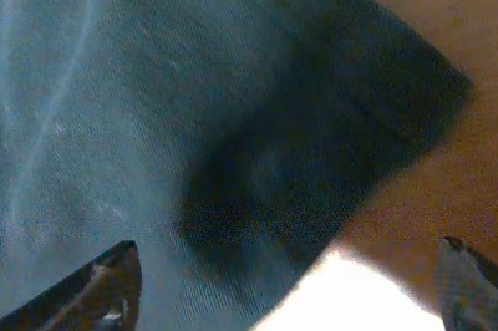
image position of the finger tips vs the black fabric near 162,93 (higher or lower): lower
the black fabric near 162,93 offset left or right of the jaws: 3.8 cm left
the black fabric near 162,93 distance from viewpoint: 12.6 cm
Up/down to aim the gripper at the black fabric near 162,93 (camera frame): up
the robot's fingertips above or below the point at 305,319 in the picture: above
